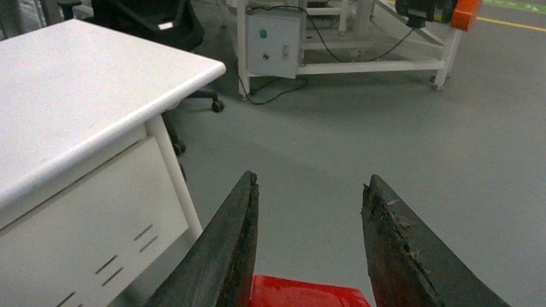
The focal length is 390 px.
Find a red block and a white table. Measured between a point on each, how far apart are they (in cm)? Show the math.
Red block: pixel (307, 303), depth ≈ 8.6 cm
White table: pixel (59, 104), depth ≈ 62.7 cm
Offset in the image plane ≈ 34.5 cm
Depth offset = 62.7 - 8.6 = 54.1 cm
Total distance = sqrt(offset in the image plane^2 + depth offset^2) = sqrt(34.5^2 + 54.1^2) = 64.2 cm
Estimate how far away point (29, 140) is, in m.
0.545
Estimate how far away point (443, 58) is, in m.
2.195
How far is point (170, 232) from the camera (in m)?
0.894
